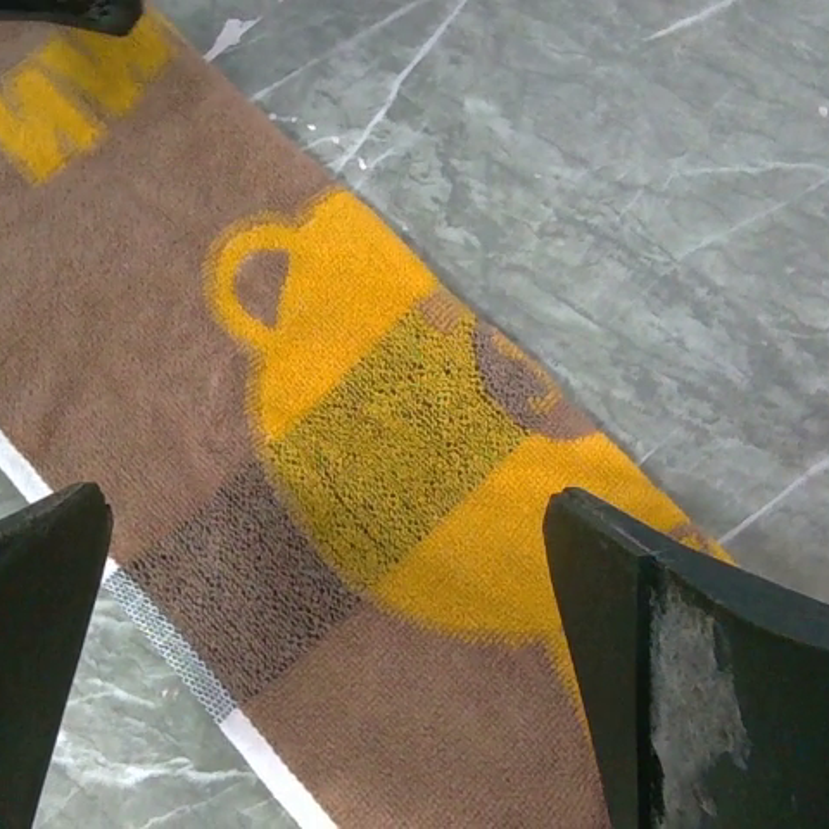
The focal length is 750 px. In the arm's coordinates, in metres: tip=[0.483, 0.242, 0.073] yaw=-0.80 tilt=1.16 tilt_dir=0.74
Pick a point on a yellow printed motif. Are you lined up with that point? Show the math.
Yellow printed motif: at (413, 474)
Going straight down, the gripper lands at: (319, 540)
Offset right in the picture ≈ 0.025 m
Offset up in the picture ≈ 0.017 m
Picture right, in the arm's axes = (cos(yaw), sin(yaw)) = (cos(-0.80), sin(-0.80)) = (0.697, -0.717)
Picture up, in the arm's axes = (-sin(yaw), cos(yaw)) = (0.717, 0.697)
Move = offset right · picture right + offset up · picture up = 0.025 · (0.697, -0.717) + 0.017 · (0.717, 0.697) = (0.030, -0.006) m
Goal = tip + move = (0.483, 0.242) + (0.030, -0.006) = (0.513, 0.236) m
Distance to move = √(0.030² + (-0.006)²) = 0.031 m
Lined up (within 0.02 m)? 0.031 ≥ 0.02, so no
